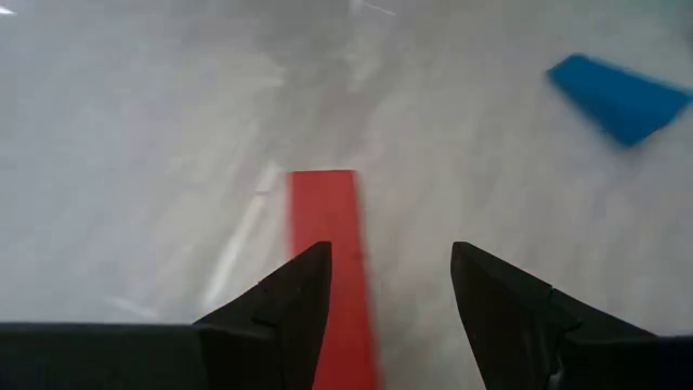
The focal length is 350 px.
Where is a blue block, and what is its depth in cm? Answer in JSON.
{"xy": [631, 103], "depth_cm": 18.1}
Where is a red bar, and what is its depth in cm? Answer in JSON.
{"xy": [323, 206], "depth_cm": 14.4}
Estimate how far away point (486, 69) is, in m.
0.200
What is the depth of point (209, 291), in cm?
14.0
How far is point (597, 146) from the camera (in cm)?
19.2
